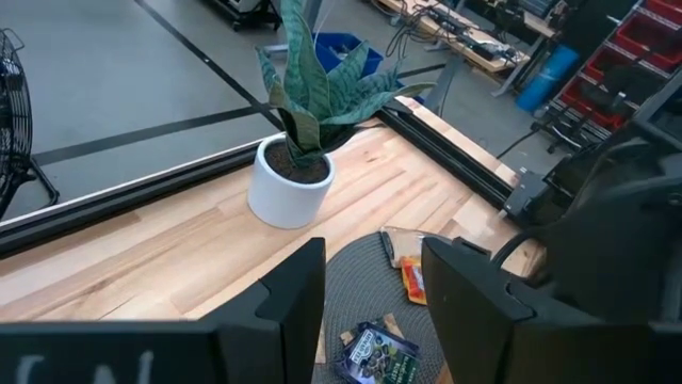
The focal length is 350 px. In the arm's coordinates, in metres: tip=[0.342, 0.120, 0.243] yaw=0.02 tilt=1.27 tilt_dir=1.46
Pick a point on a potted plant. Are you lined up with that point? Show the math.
Potted plant: at (323, 101)
Where the gripper would land if lowered straight down: below the image
Error right in the image ≈ -0.008 m
Error up in the image ≈ 0.233 m
Image right, in the arm's axes = (cos(yaw), sin(yaw)) = (cos(0.02), sin(0.02)) = (1.000, 0.020)
Image up, in the arm's axes = (-sin(yaw), cos(yaw)) = (-0.020, 1.000)
Move = error right · image right + error up · image up = -0.008 · (1.000, 0.020) + 0.233 · (-0.020, 1.000) = (-0.013, 0.233) m
New position = tip + move = (0.342, 0.120) + (-0.013, 0.233) = (0.329, 0.353) m
Distance to move = √((-0.013)² + 0.233²) = 0.233 m
Lined up (within 0.02 m)? 0.233 ≥ 0.02, so no
